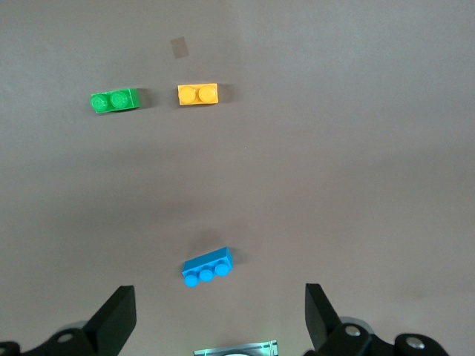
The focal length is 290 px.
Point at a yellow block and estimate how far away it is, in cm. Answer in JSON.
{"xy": [191, 94], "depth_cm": 44.9}
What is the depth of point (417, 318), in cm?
66.6
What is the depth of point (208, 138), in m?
0.523
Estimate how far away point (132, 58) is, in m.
0.479
